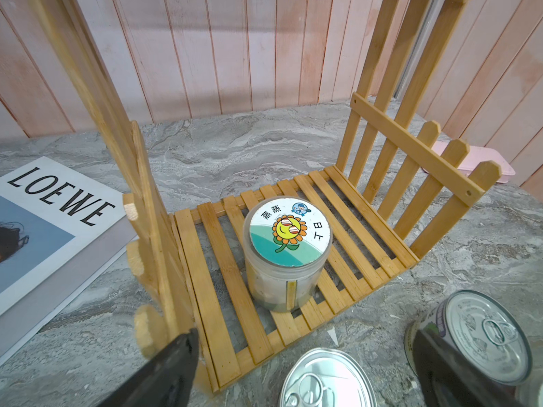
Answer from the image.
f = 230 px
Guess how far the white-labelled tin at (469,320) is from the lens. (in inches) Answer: Its depth is about 8.2 inches.
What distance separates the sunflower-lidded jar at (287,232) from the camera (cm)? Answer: It's about 20.4 centimeters away.
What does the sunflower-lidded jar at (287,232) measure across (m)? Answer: Maybe 0.071 meters.
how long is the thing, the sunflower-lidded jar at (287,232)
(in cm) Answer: Estimated 10.9 centimeters.
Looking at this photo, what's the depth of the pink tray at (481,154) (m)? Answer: Approximately 0.499 meters.
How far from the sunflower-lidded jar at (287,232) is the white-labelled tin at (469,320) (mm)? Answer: Close to 181 millimeters.
